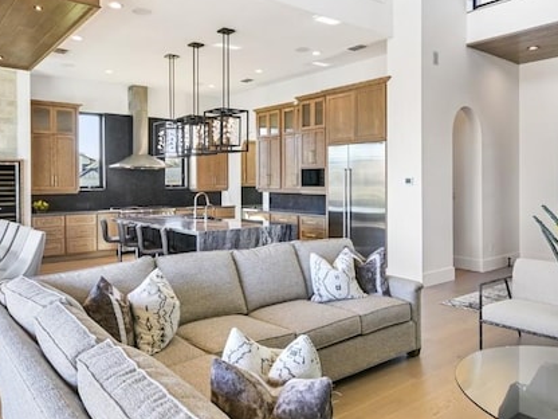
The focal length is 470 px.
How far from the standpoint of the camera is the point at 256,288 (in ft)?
11.3

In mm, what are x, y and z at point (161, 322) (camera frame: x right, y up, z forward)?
(-652, -626, 2667)

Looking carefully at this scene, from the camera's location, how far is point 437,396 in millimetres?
3061

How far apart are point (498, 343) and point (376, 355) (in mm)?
1342

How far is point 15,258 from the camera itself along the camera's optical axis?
4.70 m

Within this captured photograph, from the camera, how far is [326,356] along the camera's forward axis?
9.96 feet

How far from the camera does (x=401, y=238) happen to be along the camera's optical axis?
621 cm

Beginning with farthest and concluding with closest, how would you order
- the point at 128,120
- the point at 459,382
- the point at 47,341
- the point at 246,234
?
1. the point at 128,120
2. the point at 246,234
3. the point at 459,382
4. the point at 47,341

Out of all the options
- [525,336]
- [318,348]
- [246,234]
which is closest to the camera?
[318,348]

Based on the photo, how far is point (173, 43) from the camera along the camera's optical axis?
6316 millimetres

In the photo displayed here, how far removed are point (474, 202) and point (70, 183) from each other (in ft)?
21.9

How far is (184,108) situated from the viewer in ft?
33.3

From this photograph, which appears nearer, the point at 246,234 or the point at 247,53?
the point at 246,234

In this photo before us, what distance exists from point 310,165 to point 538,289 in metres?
4.21

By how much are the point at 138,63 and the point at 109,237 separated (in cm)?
275

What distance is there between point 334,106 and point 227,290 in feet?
14.6

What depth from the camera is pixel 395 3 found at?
6.12 m

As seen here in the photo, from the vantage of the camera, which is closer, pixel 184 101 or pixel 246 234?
pixel 246 234

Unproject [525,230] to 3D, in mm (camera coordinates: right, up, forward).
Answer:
(4024, -332, 7752)

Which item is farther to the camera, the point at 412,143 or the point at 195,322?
the point at 412,143

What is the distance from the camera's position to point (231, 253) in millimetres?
3511

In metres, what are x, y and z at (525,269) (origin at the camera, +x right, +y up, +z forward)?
(2.10, -0.50, 4.05)

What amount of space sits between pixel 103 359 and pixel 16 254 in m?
3.96
